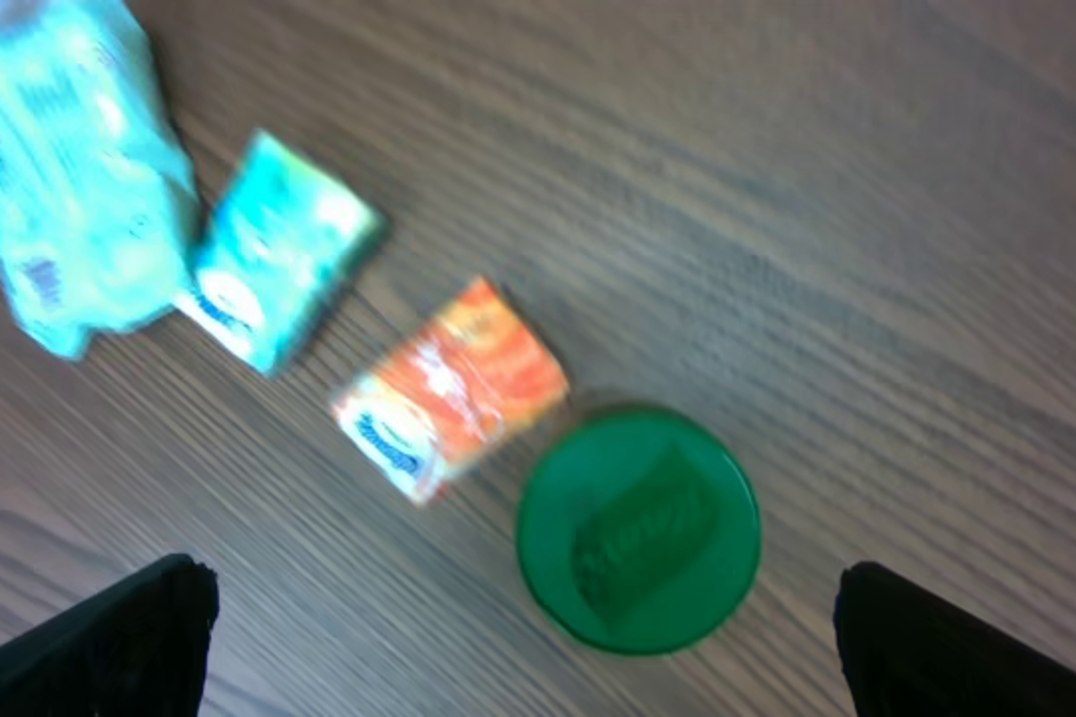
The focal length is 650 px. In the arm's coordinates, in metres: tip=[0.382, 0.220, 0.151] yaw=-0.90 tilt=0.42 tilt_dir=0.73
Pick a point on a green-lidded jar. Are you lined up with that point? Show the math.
Green-lidded jar: pixel (638, 516)
Going straight down, the gripper lands at: (547, 484)
Offset right in the picture: about 0.024 m
Offset up in the picture: about -0.007 m
Picture right, in the arm's axes = (cos(yaw), sin(yaw)) = (cos(-0.90), sin(-0.90)) = (0.622, -0.783)
Picture up, in the arm's axes = (-sin(yaw), cos(yaw)) = (0.783, 0.622)
Move = offset right * picture right + offset up * picture up = 0.024 * (0.622, -0.783) + (-0.007) * (0.783, 0.622) = (0.009, -0.023) m
Goal = tip + move = (0.382, 0.220) + (0.009, -0.023) = (0.391, 0.197) m
Length of the move = sqrt(0.009^2 + (-0.023)^2) = 0.025 m
Lined up (within 0.02 m)? 0.025 >= 0.02, so no
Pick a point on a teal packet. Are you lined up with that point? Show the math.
Teal packet: pixel (293, 230)
Going straight down, the gripper lands at: (547, 484)
Offset right in the picture: about -0.092 m
Offset up in the picture: about 0.078 m
Picture right, in the arm's axes = (cos(yaw), sin(yaw)) = (cos(-0.90), sin(-0.90)) = (0.622, -0.783)
Picture up, in the arm's axes = (-sin(yaw), cos(yaw)) = (0.783, 0.622)
Move = offset right * picture right + offset up * picture up = -0.092 * (0.622, -0.783) + 0.078 * (0.783, 0.622) = (0.004, 0.121) m
Goal = tip + move = (0.382, 0.220) + (0.004, 0.121) = (0.386, 0.341) m
Length of the move = sqrt(0.004^2 + 0.121^2) = 0.121 m
Lined up (within 0.02 m)? 0.121 >= 0.02, so no
